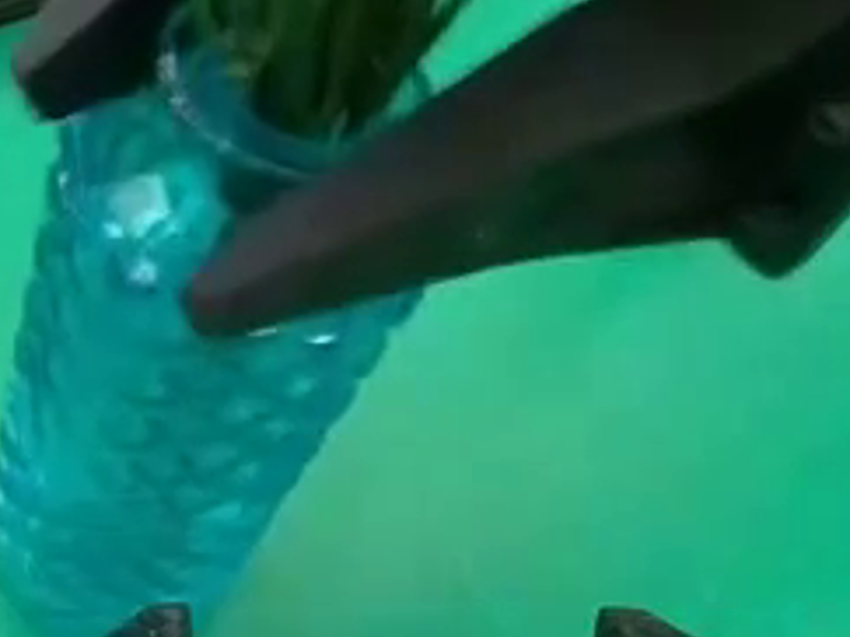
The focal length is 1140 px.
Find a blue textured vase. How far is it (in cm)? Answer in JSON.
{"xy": [162, 376], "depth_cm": 15.6}
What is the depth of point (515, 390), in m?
0.302
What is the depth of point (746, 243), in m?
0.146
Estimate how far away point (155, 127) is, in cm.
13.8
